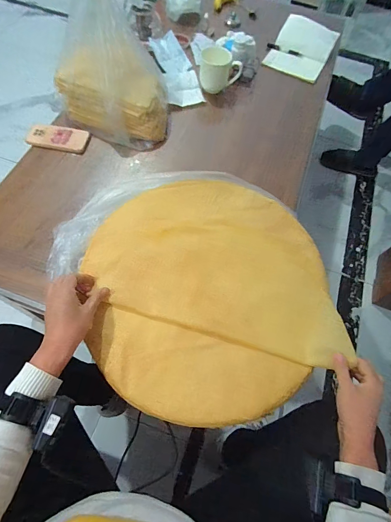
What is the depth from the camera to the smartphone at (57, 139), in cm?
82.9
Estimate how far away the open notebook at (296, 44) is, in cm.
107.2
